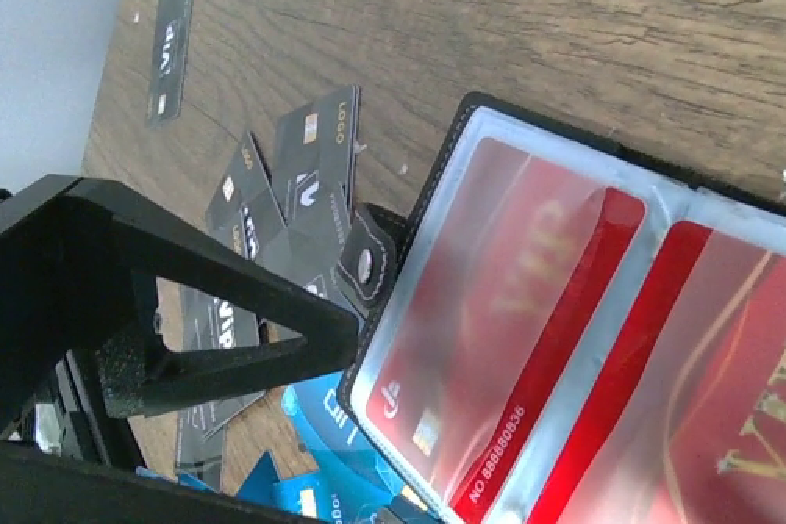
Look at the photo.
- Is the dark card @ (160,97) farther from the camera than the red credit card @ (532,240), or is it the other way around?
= dark card
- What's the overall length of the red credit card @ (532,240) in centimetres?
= 8.5
